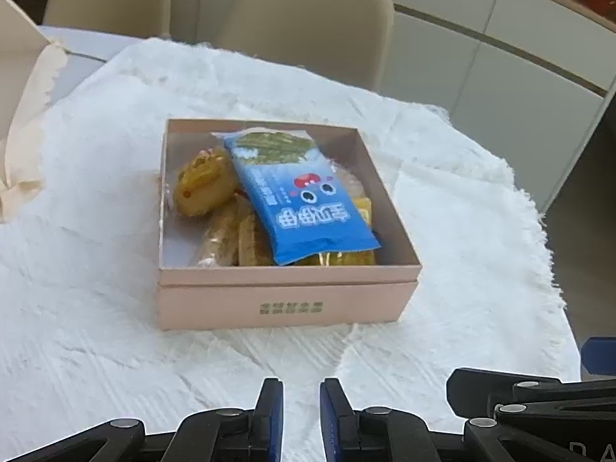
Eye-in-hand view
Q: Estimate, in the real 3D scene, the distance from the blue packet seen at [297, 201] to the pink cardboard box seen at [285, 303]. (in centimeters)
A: Just about 7.7 cm.
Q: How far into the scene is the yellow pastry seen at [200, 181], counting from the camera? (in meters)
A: 0.398 m, roughly.
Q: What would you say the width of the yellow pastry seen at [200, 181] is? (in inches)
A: Something like 2.3 in.
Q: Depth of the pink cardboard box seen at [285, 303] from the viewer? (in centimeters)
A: The depth is 35.2 cm.
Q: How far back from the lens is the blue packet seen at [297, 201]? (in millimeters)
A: It's about 358 mm away.
